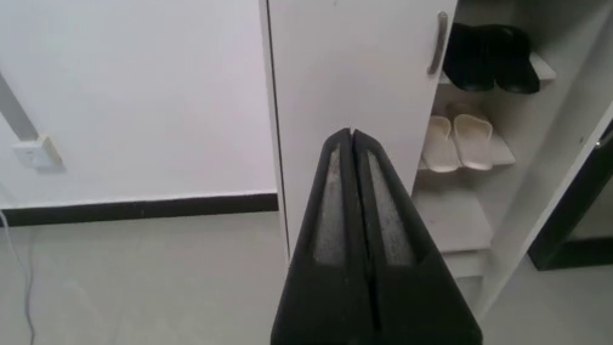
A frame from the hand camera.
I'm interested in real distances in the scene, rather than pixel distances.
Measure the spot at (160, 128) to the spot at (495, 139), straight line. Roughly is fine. About 747mm
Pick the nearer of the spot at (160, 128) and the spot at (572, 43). The spot at (572, 43)
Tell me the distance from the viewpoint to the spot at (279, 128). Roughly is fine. About 589mm
